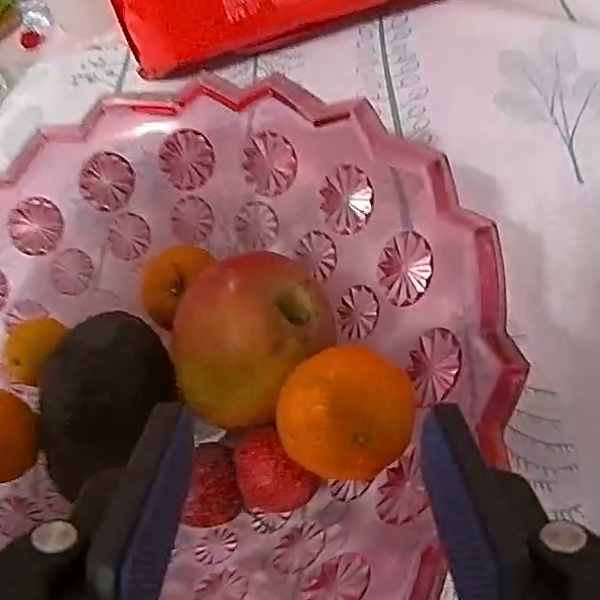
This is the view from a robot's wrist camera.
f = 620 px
Listing the larger orange near (345, 411) and the dark avocado by position from left to right, someone accidentally reversed the order. Which ended up first, the larger orange near (345, 411) or the dark avocado? Answer: the larger orange
An arrow drawn on the photo from the dark avocado to the larger orange near (345, 411) points which way horizontally, right or left? Answer: right
Which side, left or right, should the arm veer to deliberately nudge the yellow fruit near (31, 339)? Answer: left
If this photo were mirrored left to right, would the yellow fruit near (31, 339) end up on the left half? Answer: no
